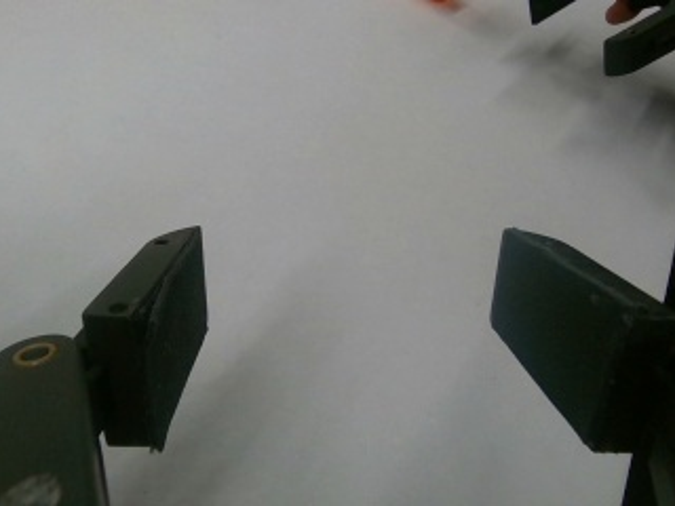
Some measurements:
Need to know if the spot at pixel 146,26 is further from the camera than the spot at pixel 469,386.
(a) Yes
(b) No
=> a
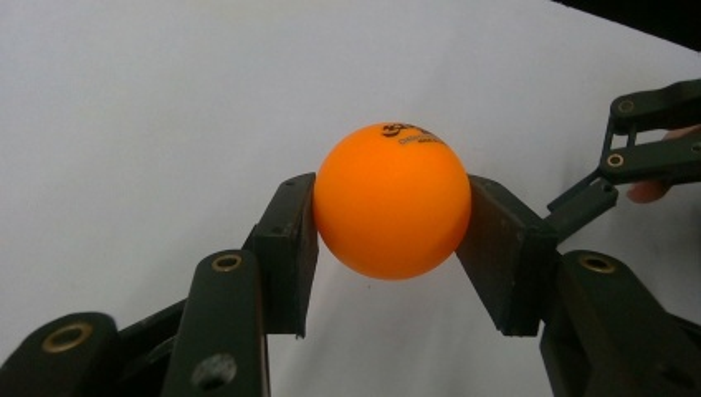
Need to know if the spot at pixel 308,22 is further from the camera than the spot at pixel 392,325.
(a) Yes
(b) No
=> a
